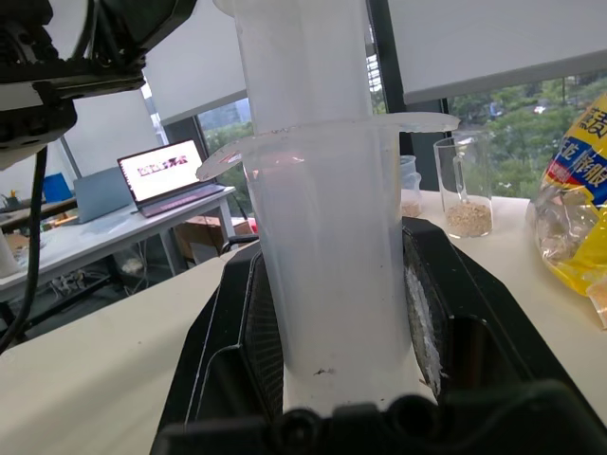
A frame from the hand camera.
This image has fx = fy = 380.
Of the surface at (315, 383) and the surface at (474, 218), the camera is farther from the surface at (474, 218).
From the surface at (292, 73) to the surface at (406, 263) it is 4.7 cm.
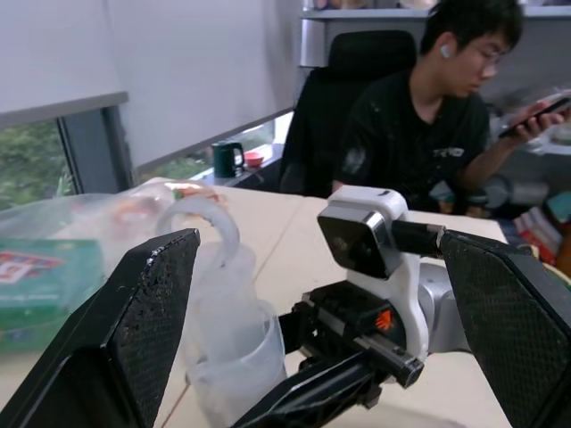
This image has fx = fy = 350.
Of the surface at (435, 26) and the surface at (500, 283), the camera is farther from the surface at (435, 26).
From the surface at (131, 356) to the surface at (347, 367) it is 12.7 cm.
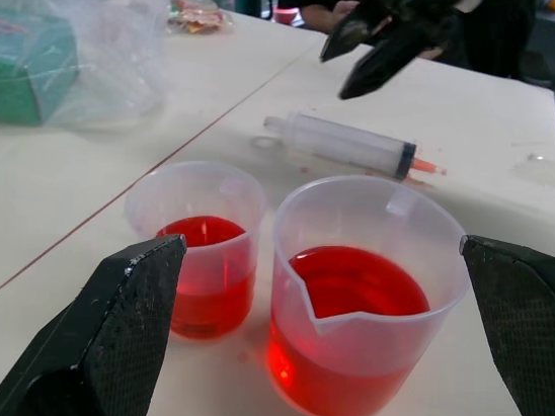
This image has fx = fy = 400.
Of the surface at (410, 14) and the surface at (318, 193), the camera is farther from the surface at (410, 14).
From the surface at (318, 193) to the surface at (257, 168) it is 17.7 cm.
